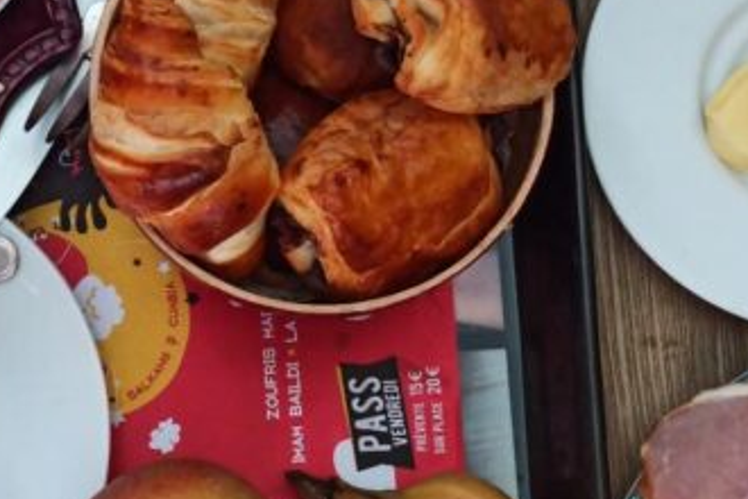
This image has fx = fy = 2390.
Input: Please report the distance between the lens and the round basket of pastries at [327, 87].
Output: 76.3 cm
Input: how far away is pixel [354, 162] from the camera in this shot
Output: 72.7 cm
Input: is the camera less than 100 cm away from pixel [717, 302]
Reply YES or NO.
Output: YES
Input: Estimate the camera's range to pixel [352, 21].
Output: 75.5 cm
